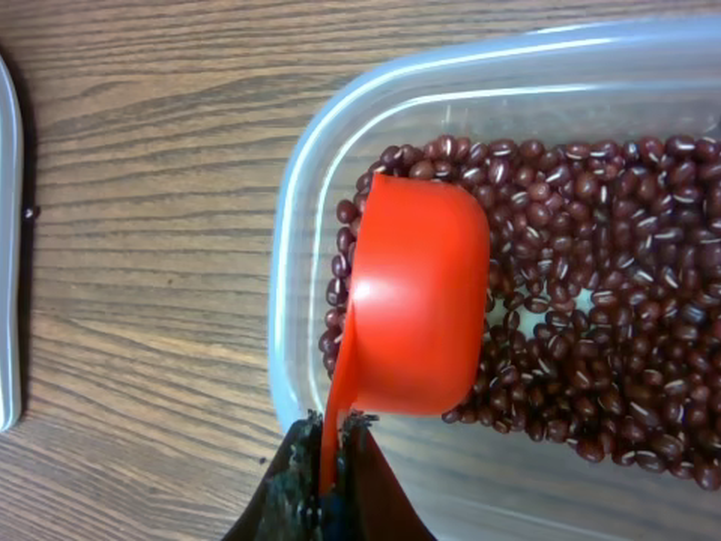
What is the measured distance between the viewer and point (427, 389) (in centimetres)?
11.3

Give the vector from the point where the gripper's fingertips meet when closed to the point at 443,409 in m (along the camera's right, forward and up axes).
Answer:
(0.024, 0.025, 0.000)

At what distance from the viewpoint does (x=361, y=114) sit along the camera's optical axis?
0.390ft

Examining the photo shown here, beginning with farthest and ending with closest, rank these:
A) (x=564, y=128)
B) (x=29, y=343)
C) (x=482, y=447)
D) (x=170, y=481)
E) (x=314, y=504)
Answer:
(x=29, y=343)
(x=170, y=481)
(x=482, y=447)
(x=564, y=128)
(x=314, y=504)

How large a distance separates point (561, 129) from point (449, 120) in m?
0.033

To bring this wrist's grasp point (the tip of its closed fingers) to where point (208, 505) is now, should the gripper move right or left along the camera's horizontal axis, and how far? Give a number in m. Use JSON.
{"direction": "left", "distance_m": 0.065}

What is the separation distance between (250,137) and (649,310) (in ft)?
0.535

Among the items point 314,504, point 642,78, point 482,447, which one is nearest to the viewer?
point 314,504

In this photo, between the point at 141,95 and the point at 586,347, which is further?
the point at 141,95

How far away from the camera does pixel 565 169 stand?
0.141 metres

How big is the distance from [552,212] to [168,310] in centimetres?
16.9

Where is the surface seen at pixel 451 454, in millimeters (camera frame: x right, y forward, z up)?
(34, 185, -69)

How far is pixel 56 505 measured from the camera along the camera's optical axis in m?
0.247

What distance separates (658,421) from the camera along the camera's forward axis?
13.8 centimetres

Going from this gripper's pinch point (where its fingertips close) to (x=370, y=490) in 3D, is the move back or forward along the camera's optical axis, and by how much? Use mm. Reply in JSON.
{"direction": "back", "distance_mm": 29}

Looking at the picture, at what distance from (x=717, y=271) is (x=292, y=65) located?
167 mm

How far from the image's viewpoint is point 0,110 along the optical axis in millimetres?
229

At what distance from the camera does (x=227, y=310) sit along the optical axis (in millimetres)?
214

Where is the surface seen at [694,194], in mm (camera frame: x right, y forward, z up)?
(89, 133, 20)

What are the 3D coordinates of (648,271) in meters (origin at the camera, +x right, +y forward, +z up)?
(0.082, 0.142, 0.000)

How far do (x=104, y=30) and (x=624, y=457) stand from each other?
28.1cm

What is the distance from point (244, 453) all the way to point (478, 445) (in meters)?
0.101

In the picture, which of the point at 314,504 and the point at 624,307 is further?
the point at 624,307

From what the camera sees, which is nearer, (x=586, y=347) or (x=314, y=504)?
(x=314, y=504)

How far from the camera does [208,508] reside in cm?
21.8

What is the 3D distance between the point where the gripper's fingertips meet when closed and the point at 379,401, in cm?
2.2

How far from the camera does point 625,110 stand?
5.07 inches
